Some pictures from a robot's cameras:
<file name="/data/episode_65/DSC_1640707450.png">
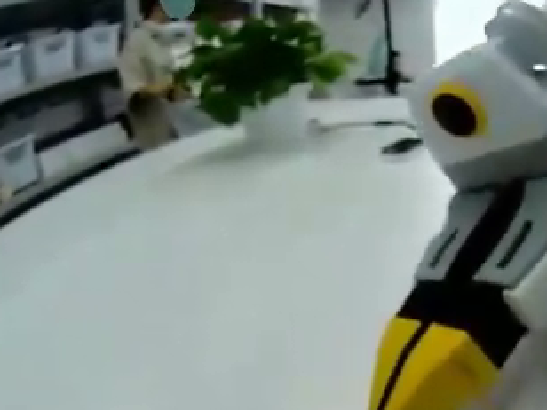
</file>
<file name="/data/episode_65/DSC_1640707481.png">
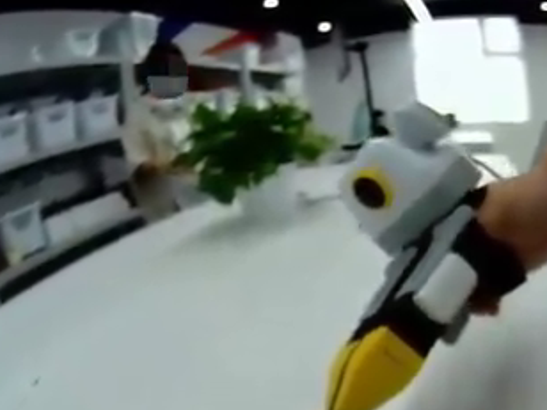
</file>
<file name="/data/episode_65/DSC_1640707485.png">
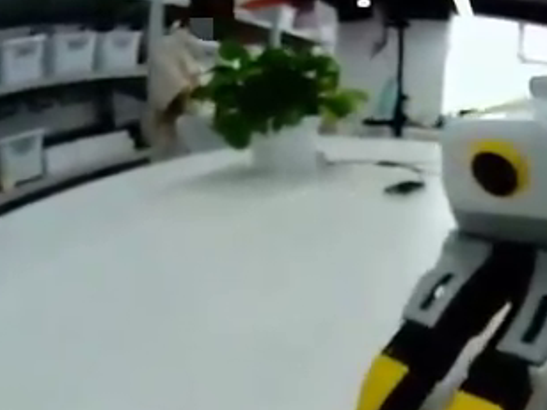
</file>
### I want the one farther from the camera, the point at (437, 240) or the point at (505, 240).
The point at (437, 240)

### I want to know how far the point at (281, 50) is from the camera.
75.8 cm

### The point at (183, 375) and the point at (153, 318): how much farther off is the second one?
6.7 cm

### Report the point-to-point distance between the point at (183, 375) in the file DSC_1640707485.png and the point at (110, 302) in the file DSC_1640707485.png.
13.3 cm

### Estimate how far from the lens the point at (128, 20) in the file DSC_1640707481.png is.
245.7 cm

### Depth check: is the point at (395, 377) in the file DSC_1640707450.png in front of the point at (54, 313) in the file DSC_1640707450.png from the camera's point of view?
Yes

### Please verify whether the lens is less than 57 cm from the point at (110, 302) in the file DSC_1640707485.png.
Yes

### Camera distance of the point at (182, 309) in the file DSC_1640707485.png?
27.6 cm

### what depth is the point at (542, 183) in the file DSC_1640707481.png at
20.4 cm

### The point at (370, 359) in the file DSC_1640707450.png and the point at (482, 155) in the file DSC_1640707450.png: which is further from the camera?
The point at (370, 359) in the file DSC_1640707450.png

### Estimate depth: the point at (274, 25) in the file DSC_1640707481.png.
446.2 cm

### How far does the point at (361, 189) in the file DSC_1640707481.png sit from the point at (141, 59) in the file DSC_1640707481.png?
281.8 cm

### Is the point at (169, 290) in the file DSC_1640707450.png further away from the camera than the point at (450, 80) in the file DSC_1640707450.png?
Yes

